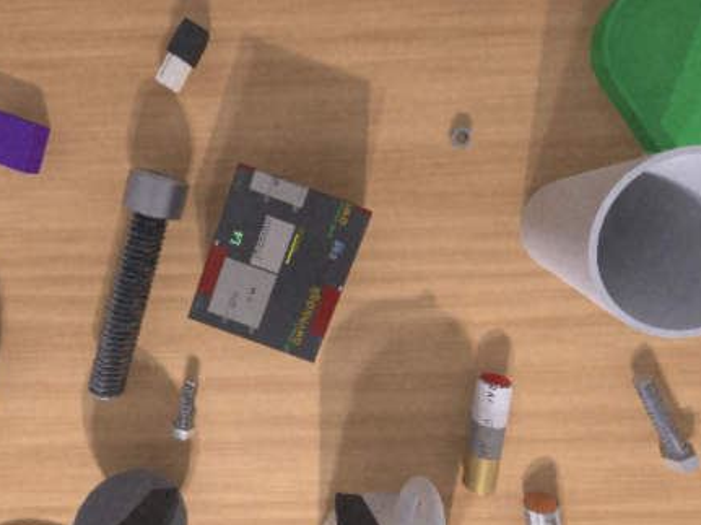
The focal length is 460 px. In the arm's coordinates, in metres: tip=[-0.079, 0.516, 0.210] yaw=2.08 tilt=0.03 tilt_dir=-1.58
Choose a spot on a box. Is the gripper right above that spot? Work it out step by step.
Box: at (278, 262)
Where the gripper would land: (286, 337)
Error right in the image ≈ -0.003 m
Error up in the image ≈ 0.051 m
Image right, in the arm's axes = (cos(yaw), sin(yaw)) = (cos(2.08), sin(2.08)) = (-0.487, 0.873)
Image up, in the arm's axes = (-sin(yaw), cos(yaw)) = (-0.873, -0.487)
Move = error right × image right + error up × image up = -0.003 × (-0.487, 0.873) + 0.051 × (-0.873, -0.487) = (-0.043, -0.027) m
Target = tip + move = (-0.079, 0.516) + (-0.043, -0.027) = (-0.122, 0.489) m
Length of the move = √((-0.043)² + (-0.027)²) = 0.051 m
Lined up (within 0.02 m)? 0.051 ≥ 0.02, so no
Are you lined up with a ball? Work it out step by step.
Ball: at (116, 506)
Where the gripper would land: (286, 337)
Error right in the image ≈ -0.082 m
Error up in the image ≈ -0.077 m
Image right, in the arm's axes = (cos(yaw), sin(yaw)) = (cos(2.08), sin(2.08)) = (-0.487, 0.873)
Image up, in the arm's axes = (-sin(yaw), cos(yaw)) = (-0.873, -0.487)
Move = error right × image right + error up × image up = -0.082 × (-0.487, 0.873) + (-0.077) × (-0.873, -0.487) = (0.107, -0.034) m
Target = tip + move = (-0.079, 0.516) + (0.107, -0.034) = (0.028, 0.482) m
Length of the move = √(0.107² + (-0.034)²) = 0.112 m
Lined up (within 0.02 m)? 0.112 ≥ 0.02, so no
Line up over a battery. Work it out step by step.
Battery: at (487, 433)
Where the gripper would land: (286, 337)
Error right in the image ≈ 0.112 m
Error up in the image ≈ -0.044 m
Image right, in the arm's axes = (cos(yaw), sin(yaw)) = (cos(2.08), sin(2.08)) = (-0.487, 0.873)
Image up, in the arm's axes = (-sin(yaw), cos(yaw)) = (-0.873, -0.487)
Move = error right × image right + error up × image up = 0.112 × (-0.487, 0.873) + (-0.044) × (-0.873, -0.487) = (-0.016, 0.119) m
Target = tip + move = (-0.079, 0.516) + (-0.016, 0.119) = (-0.095, 0.635) m
Length of the move = √((-0.016)² + 0.119²) = 0.120 m
Lined up before moving (within 0.02 m)? 0.120 ≥ 0.02, so no
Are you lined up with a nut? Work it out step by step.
Nut: at (467, 137)
Where the gripper would land: (286, 337)
Error right in the image ≈ 0.092 m
Error up in the image ≈ 0.114 m
Image right, in the arm's axes = (cos(yaw), sin(yaw)) = (cos(2.08), sin(2.08)) = (-0.487, 0.873)
Image up, in the arm's axes = (-sin(yaw), cos(yaw)) = (-0.873, -0.487)
Move = error right × image right + error up × image up = 0.092 × (-0.487, 0.873) + 0.114 × (-0.873, -0.487) = (-0.144, 0.025) m
Target = tip + move = (-0.079, 0.516) + (-0.144, 0.025) = (-0.223, 0.541) m
Length of the move = √((-0.144)² + 0.025²) = 0.146 m
Lined up (within 0.02 m)? 0.146 ≥ 0.02, so no
